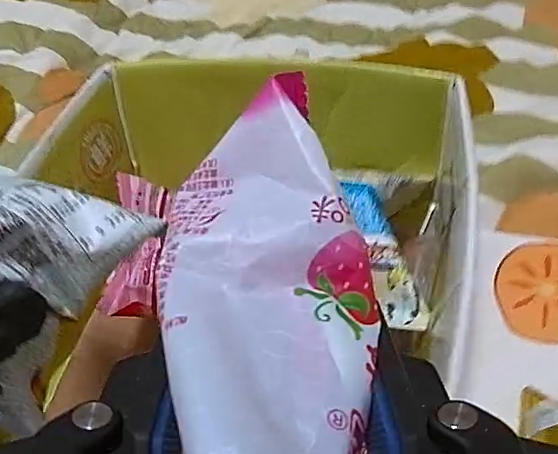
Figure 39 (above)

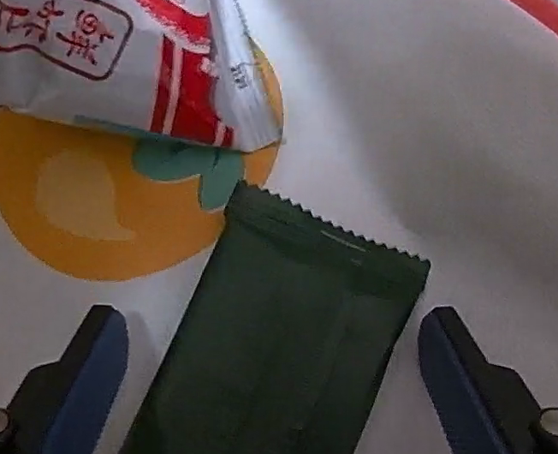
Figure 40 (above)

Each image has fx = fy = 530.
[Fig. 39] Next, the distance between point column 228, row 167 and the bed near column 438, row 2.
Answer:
38.5 inches.
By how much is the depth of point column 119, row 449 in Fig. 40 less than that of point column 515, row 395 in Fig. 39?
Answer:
6.4 inches.
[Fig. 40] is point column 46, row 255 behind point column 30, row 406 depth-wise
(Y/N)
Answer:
Y.
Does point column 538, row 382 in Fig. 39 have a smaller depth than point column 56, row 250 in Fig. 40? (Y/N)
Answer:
N.
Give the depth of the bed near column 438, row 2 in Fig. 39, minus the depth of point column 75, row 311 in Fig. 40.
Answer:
31.0 inches.
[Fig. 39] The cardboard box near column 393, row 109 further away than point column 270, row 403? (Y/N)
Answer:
Y.
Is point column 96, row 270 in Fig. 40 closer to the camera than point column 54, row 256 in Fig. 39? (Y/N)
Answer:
Y.
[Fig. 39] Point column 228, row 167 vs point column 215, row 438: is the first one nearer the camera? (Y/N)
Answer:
N.
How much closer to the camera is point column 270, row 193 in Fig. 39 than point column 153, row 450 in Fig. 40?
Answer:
0.9 inches.
